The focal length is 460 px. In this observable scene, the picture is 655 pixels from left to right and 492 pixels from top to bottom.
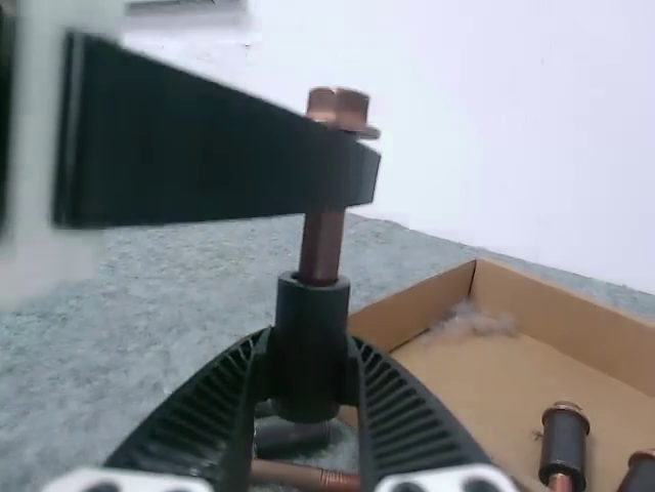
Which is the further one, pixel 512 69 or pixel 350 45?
pixel 350 45

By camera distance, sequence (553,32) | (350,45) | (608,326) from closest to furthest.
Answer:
(608,326)
(553,32)
(350,45)

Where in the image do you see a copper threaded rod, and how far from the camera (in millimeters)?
[303,476], 203 millimeters

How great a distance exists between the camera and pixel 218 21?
2.102 ft

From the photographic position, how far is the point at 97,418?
0.23 m

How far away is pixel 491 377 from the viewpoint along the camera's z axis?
0.29 meters

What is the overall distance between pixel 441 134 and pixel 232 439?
0.46 m

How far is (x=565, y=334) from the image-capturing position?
0.31 m

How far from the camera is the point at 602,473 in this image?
8.85 inches

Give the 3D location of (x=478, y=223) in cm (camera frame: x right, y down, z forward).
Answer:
(15.3, -2.4, 50.0)

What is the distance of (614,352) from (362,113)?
0.26 meters

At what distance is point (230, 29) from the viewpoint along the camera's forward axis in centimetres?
63.1

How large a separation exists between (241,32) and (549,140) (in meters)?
0.42

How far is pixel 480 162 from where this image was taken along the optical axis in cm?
47.9

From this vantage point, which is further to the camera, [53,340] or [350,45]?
[350,45]

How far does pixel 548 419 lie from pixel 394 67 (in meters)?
0.39

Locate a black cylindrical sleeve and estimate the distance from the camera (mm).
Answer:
[307,339], 112 mm

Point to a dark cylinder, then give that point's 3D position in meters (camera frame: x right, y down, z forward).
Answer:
[293, 438], at (-0.021, 0.093, 0.225)

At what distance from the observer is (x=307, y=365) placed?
0.11 m

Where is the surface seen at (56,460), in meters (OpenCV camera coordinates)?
(-0.128, 0.098, 0.210)
